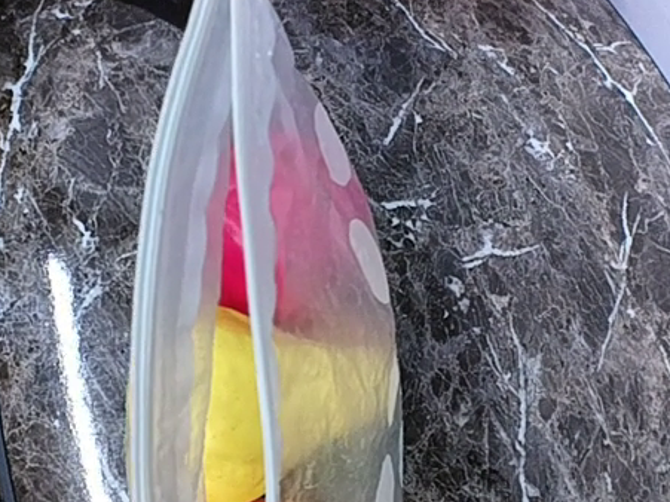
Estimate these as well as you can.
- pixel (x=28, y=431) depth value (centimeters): 27.5
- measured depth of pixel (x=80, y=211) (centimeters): 33.8
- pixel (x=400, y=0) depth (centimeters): 46.6
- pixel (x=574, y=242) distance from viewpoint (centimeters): 38.5
